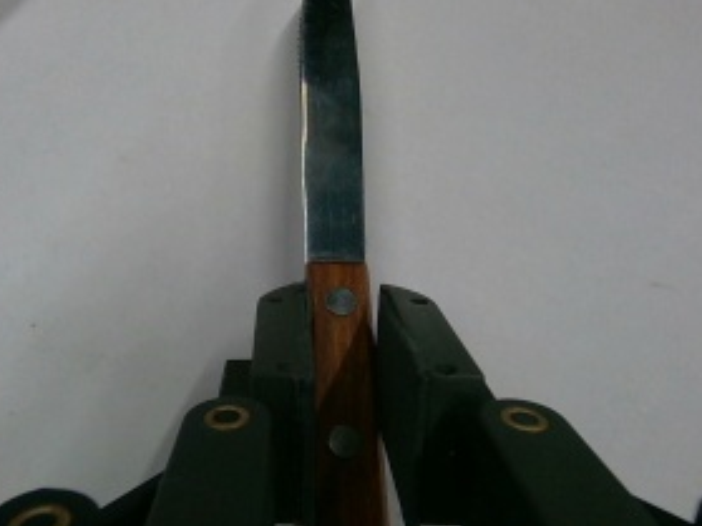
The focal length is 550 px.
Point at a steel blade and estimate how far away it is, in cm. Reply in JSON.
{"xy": [333, 182], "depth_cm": 11.2}
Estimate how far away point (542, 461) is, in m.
0.061
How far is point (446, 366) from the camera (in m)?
0.076
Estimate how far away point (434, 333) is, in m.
0.084
